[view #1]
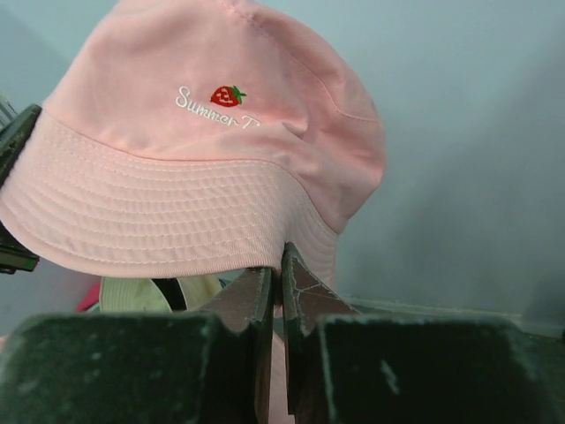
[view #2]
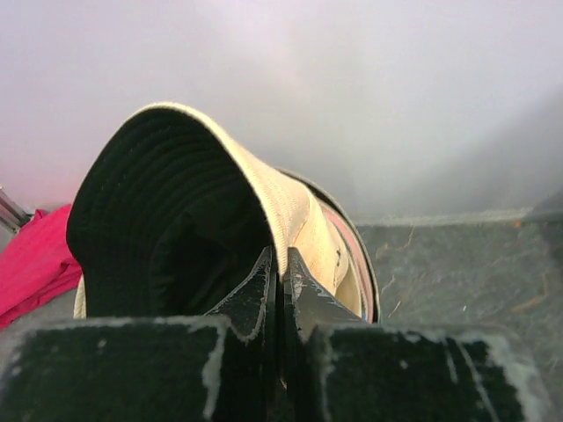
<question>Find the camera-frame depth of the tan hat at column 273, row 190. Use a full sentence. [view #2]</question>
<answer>The picture puts the tan hat at column 273, row 190 at a depth of 137 millimeters.</answer>
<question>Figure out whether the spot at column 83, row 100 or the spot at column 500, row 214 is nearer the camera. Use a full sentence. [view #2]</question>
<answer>In the depth comparison of the spot at column 500, row 214 and the spot at column 83, row 100, the closer one is the spot at column 83, row 100.</answer>
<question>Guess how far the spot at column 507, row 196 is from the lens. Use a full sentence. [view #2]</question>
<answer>The estimated depth of the spot at column 507, row 196 from the camera is 618 millimeters.</answer>
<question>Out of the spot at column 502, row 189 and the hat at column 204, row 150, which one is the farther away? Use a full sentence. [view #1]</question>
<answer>Measured from the camera, the farther of the spot at column 502, row 189 and the hat at column 204, row 150 is the spot at column 502, row 189.</answer>
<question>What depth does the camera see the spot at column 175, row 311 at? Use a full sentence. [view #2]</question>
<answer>The z-distance from the camera to the spot at column 175, row 311 is 214 millimeters.</answer>
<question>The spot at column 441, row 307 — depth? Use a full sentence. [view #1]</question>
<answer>From the lens, the spot at column 441, row 307 is about 638 millimeters away.</answer>
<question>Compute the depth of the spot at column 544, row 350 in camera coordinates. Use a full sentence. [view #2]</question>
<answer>The camera depth at the spot at column 544, row 350 is 531 millimeters.</answer>
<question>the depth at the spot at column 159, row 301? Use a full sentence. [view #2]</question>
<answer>The range from the camera to the spot at column 159, row 301 is 212 millimeters.</answer>
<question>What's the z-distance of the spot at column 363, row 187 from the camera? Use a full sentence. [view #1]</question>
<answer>Along the camera's viewing axis, the spot at column 363, row 187 is 193 millimeters out.</answer>
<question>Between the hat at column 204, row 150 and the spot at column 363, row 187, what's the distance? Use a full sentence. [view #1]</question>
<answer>Going straight from the hat at column 204, row 150 to the spot at column 363, row 187 covers 89 millimeters.</answer>
